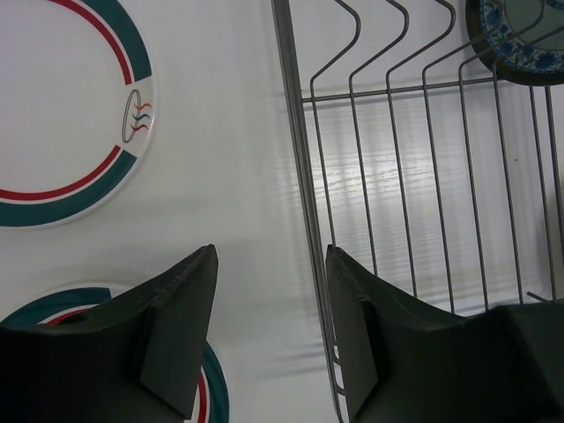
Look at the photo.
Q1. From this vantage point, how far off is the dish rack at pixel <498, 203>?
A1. About 306 millimetres

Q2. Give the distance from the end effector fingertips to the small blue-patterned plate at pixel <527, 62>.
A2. About 268 millimetres

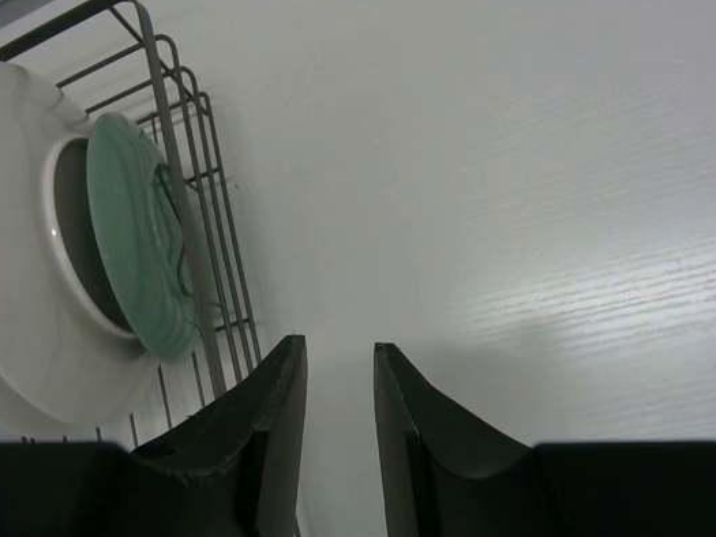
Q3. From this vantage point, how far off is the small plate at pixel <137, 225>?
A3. About 275 millimetres

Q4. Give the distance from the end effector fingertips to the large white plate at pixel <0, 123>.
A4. About 209 millimetres

